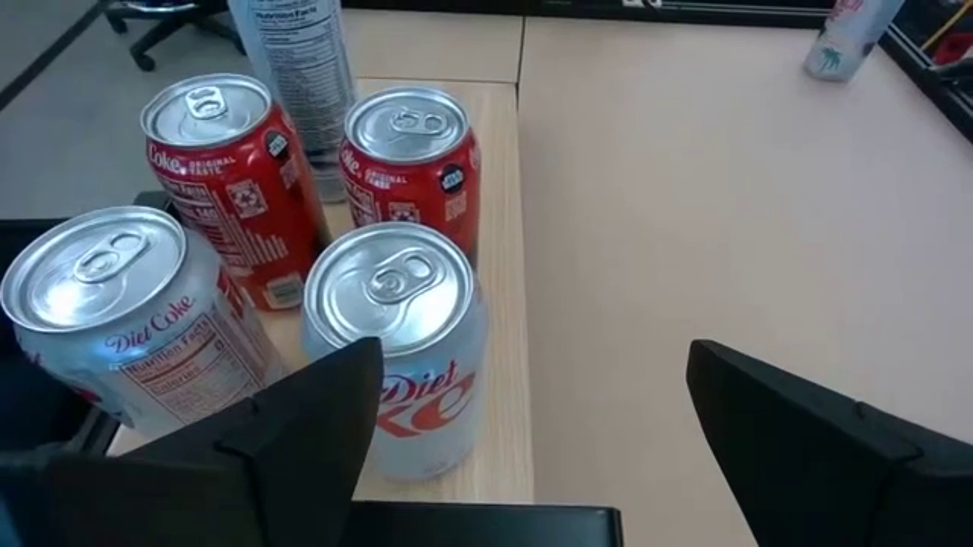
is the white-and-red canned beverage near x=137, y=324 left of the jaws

Yep.

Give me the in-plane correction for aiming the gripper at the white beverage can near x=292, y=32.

4.6 in to the left, then 3.4 in up.

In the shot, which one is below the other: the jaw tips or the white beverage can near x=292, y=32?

The jaw tips.

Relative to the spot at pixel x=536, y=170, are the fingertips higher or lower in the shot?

Lower.

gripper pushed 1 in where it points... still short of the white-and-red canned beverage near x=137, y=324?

Yep.

